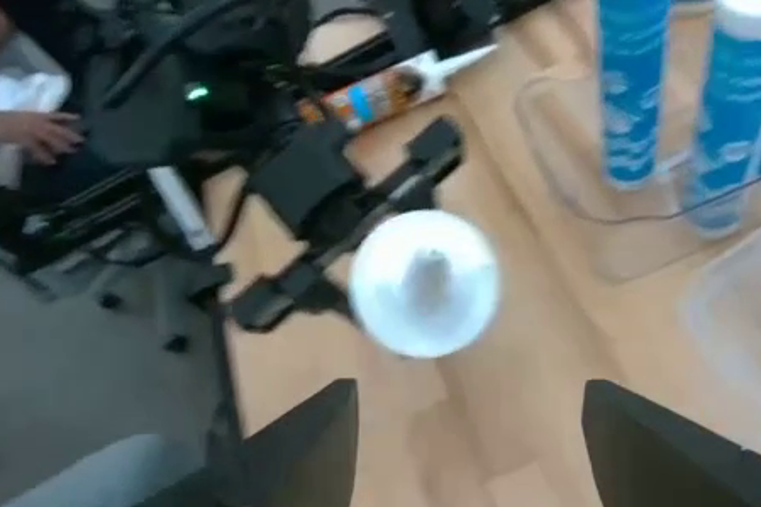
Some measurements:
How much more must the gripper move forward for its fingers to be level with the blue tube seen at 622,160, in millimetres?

394 millimetres

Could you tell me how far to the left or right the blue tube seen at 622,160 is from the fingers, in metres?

right: 0.161 metres

